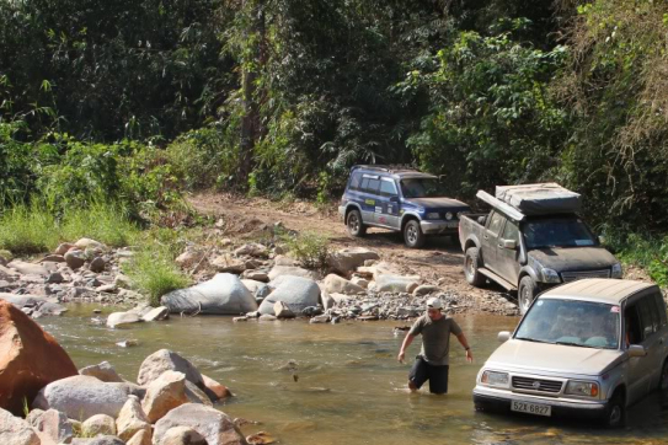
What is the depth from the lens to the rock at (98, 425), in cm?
1012.5
